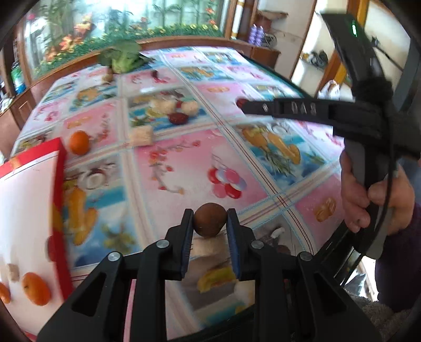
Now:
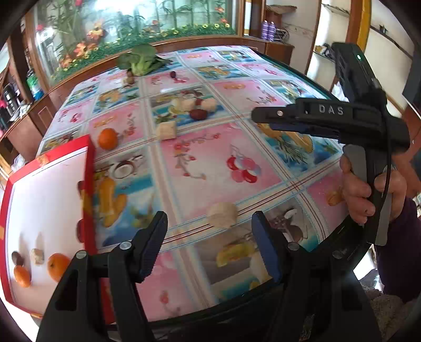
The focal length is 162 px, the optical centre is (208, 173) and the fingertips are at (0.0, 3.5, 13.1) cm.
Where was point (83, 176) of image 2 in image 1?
[53, 185]
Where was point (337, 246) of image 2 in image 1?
[326, 263]
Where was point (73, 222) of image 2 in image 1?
[42, 238]
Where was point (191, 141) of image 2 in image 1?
[169, 148]
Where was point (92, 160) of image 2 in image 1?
[62, 166]
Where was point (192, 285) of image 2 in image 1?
[173, 312]
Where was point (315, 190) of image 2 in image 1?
[303, 206]
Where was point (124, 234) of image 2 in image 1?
[96, 254]
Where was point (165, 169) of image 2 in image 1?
[139, 181]
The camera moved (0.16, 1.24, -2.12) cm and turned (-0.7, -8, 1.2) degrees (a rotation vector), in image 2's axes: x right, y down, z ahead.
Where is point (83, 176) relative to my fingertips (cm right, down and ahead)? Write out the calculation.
Match in image 1: (53, 185)
Lens distortion: too large to triangulate
Estimated depth ≈ 15.4 cm
Right of the camera ≈ -15.2 cm
Down from the camera ≈ 0.4 cm
Offset = (right, down, depth) − fingertips = (-15.2, 0.4, 15.4) − (0.0, 3.5, 13.1) = (-15.2, -3.1, 2.3) cm
Between the fingers? no
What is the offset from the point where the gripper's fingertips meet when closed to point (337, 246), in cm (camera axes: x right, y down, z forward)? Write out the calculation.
Match in image 1: (326, 263)
Lens distortion: large, but it mostly cancels out here
With the camera's turn undone = (326, 263) rotated by (0.7, 8, -1.2) degrees = (366, 268)
Parallax in x = 366 − 337 = 29 px
Pixels from centre = 366 − 208 = 158 px
Depth = (focal length × move right − pixels from centre × move ahead) / parallax = (162 × 0.16 − 158 × (-2.12)) / 29 = (25.92 − (-334.96)) / 29 = 360.88 / 29 = 12.4 cm
Right of the camera ≈ 14.5 cm
Down from the camera ≈ 8.2 cm
Offset = (right, down, depth) − fingertips = (14.5, 8.2, 12.4) − (0.0, 3.5, 13.1) = (14.5, 4.7, -0.7) cm
Between the fingers? no
